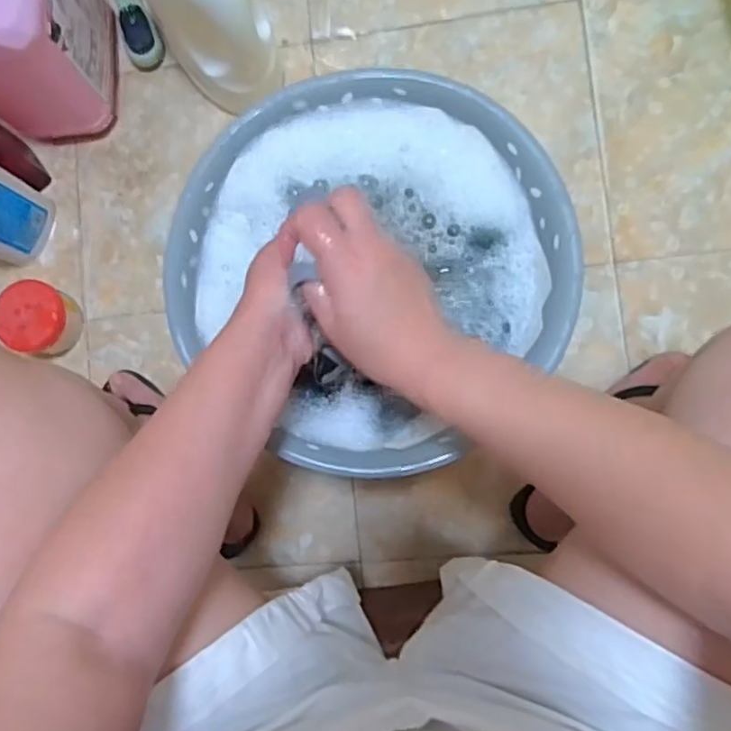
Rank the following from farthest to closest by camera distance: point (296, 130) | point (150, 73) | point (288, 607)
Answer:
point (150, 73) → point (296, 130) → point (288, 607)

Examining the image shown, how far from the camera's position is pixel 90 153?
0.682 meters

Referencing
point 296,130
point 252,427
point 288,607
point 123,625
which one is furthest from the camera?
point 296,130

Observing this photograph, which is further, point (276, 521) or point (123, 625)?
point (276, 521)

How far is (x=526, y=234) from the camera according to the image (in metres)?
0.502

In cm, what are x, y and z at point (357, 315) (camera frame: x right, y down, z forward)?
(-0.7, -2.8, 37.5)

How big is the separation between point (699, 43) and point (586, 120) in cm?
12.3

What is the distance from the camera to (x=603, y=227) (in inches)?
27.76

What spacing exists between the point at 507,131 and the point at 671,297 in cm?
30.8

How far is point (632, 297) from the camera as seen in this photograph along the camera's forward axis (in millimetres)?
703

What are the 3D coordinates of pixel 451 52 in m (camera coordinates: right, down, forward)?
(0.083, -0.324, 0.704)

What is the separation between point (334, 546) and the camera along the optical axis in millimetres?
683

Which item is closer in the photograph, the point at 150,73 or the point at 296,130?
the point at 296,130

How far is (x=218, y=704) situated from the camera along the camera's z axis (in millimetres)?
364

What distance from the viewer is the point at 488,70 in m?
0.702

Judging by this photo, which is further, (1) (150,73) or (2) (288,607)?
(1) (150,73)

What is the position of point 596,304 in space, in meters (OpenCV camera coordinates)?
(0.222, -0.061, 0.702)

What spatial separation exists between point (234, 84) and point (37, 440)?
441 millimetres

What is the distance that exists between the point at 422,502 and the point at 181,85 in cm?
50.7

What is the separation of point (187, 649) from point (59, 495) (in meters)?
0.114

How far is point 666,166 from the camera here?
27.60 inches

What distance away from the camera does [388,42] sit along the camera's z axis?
70.4 centimetres

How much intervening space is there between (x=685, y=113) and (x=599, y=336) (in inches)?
9.14
